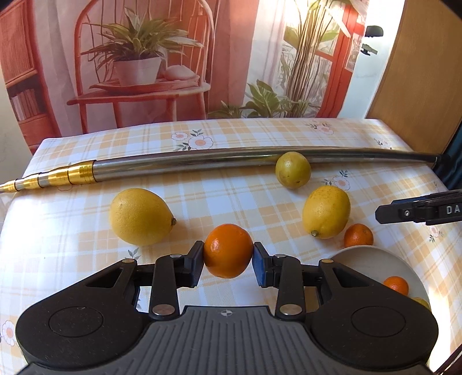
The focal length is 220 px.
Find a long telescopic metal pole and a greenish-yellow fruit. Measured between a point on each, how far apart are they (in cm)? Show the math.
Long telescopic metal pole: pixel (202, 161), depth ≈ 27.3 cm
Greenish-yellow fruit: pixel (293, 170), depth ≈ 25.6 cm
Difference in the image plane ≈ 11.3 cm
Depth difference = 27.3 − 25.6 = 1.7 cm
Straight-line distance = √(difference in the image plane² + depth difference²) = √(11.3² + 1.7²) = 11.4 cm
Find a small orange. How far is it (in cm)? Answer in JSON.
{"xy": [358, 235], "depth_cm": 20.9}
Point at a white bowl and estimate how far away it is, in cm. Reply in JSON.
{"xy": [372, 259], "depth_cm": 19.7}
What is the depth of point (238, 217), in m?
0.245
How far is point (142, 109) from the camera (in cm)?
61.2
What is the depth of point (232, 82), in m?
0.610
